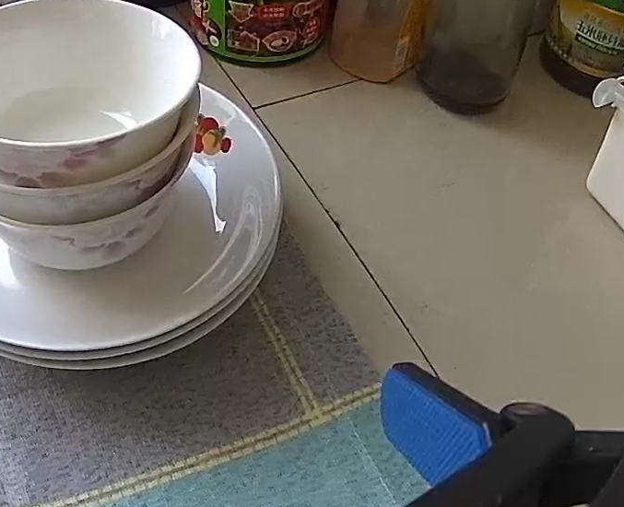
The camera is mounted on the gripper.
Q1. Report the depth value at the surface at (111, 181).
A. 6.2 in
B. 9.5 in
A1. B

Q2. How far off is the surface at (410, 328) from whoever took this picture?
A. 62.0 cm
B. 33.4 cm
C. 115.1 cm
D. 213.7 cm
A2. B

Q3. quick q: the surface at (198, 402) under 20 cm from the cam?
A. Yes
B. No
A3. B

